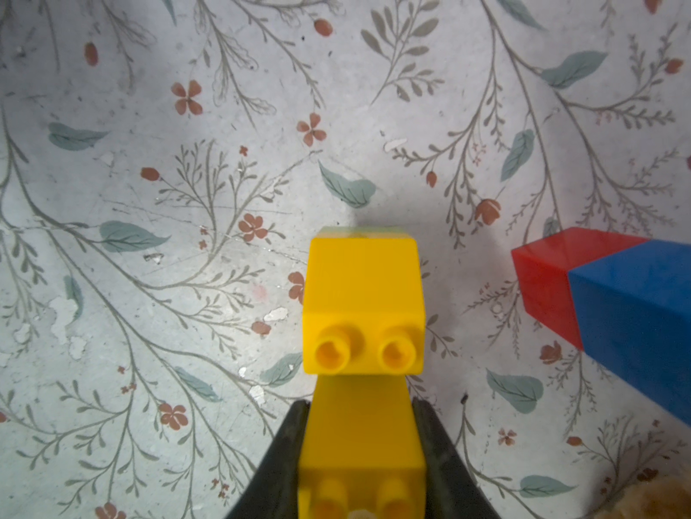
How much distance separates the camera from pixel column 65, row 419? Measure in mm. 163 mm
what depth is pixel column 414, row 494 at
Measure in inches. 2.8 in
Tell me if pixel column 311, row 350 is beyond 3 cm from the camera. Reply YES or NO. YES
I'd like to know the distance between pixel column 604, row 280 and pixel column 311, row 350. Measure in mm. 90 mm
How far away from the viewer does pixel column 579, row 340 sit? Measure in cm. 10.3 cm
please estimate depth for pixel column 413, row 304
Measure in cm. 8.0 cm
